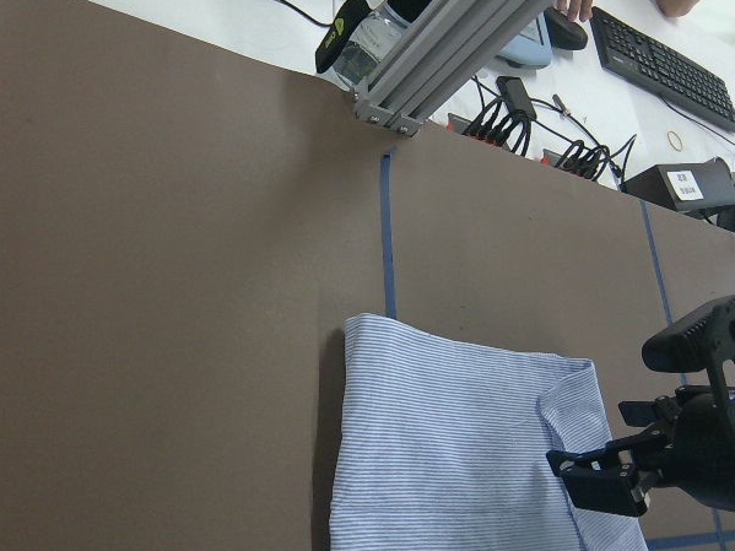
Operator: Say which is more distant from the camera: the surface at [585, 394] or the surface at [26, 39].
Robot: The surface at [585, 394] sits farther back.
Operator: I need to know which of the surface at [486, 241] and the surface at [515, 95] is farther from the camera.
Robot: The surface at [515, 95] is further.
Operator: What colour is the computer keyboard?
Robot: black
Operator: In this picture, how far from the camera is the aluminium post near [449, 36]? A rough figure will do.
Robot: Looks like 43cm.
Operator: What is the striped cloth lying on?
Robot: a brown tabletop
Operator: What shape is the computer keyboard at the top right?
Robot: It is a long, thin rectangle.
